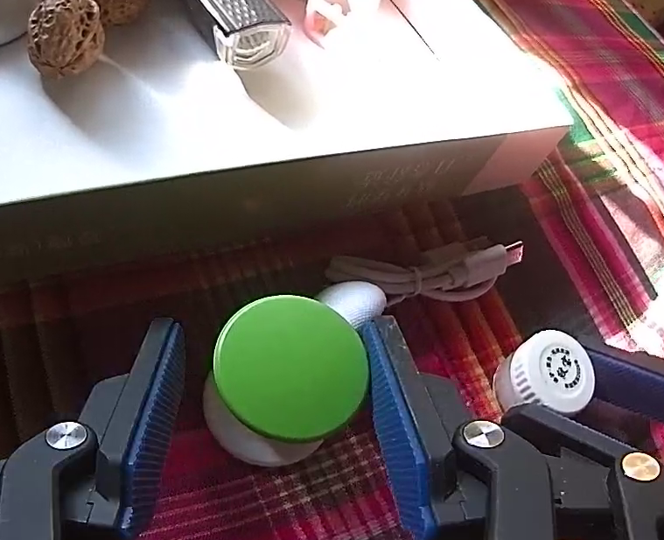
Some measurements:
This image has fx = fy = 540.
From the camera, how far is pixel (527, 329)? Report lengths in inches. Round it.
7 in
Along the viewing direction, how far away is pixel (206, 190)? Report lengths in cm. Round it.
12 cm
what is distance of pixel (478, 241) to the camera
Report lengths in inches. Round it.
7 in
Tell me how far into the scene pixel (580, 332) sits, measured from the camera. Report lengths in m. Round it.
0.18 m
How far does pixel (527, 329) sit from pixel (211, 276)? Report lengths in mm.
103 mm
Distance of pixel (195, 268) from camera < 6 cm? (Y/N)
N
